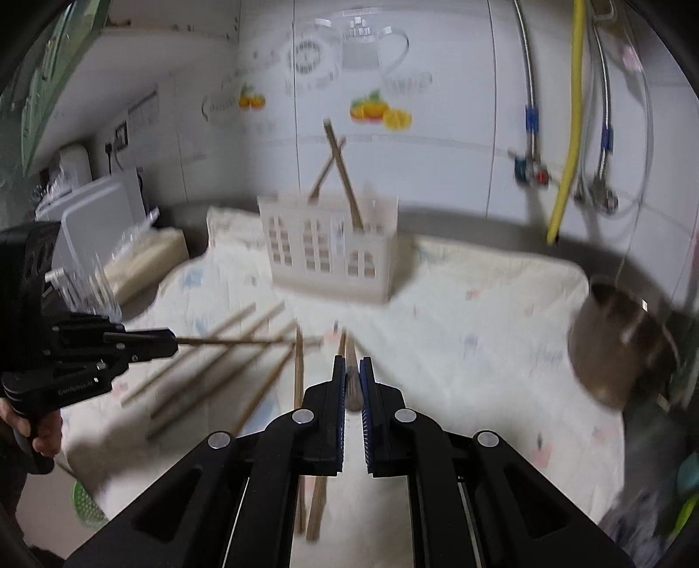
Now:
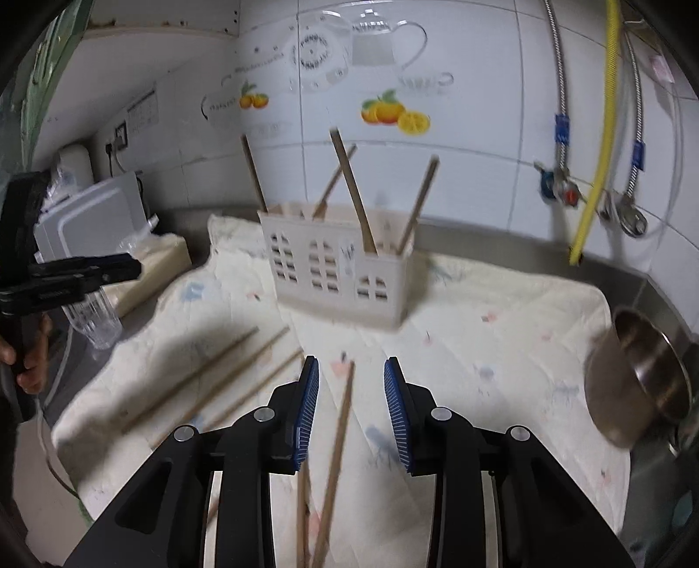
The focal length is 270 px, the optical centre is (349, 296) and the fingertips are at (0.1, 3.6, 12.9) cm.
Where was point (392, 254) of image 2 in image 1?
[379, 233]
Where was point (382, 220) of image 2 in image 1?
[369, 205]
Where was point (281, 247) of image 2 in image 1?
[277, 229]
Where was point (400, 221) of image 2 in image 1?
[385, 205]
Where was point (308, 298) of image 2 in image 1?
[302, 278]
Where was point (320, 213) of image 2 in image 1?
[313, 199]
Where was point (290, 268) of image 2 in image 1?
[286, 249]
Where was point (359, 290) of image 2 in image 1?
[349, 267]
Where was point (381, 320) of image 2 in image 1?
[370, 295]
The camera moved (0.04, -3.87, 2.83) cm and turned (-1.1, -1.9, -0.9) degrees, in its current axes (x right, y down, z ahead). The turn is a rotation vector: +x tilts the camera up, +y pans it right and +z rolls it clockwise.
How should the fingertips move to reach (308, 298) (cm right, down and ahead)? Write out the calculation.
Same point in image 1: (302, 278)
Lens distortion: small
Without the rotation = (302, 278) rotated by (1.1, 1.9, 0.9) degrees = (311, 272)
Disparity in y = 272 - 298 = -26 px
Pixels from centre = 272 - 296 = -24 px
Depth = (focal length · move down - pixels from centre · move ahead) / disparity = (270 · (-3.87) - (-24) · 2.83) / (-26) = (-1044.9 - (-67.92)) / (-26) = -976.98 / (-26) = 37.6 cm
Right of the camera = (x - centre x) · depth / focal length = (308 - 349) · 37.6 / 270 = -5.7 cm
Down from the camera = (y - centre y) · depth / focal length = (298 - 296) · 37.6 / 270 = 0.3 cm
Offset = (right, down, depth) - fingertips = (-5.7, 0.3, 37.6) - (0.1, 3.6, 12.9) = (-5.8, -3.3, 24.7) cm
Between the fingers? no
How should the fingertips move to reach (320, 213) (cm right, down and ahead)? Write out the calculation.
Same point in image 1: (313, 199)
Lens distortion: too large to triangulate
Estimated depth ≈ 34.6 cm
Right of the camera ≈ -3.9 cm
Down from the camera ≈ -11.0 cm
Offset = (right, down, depth) - fingertips = (-3.9, -11.0, 34.6) - (0.1, 3.6, 12.9) = (-4.0, -14.6, 21.7) cm
Between the fingers? no
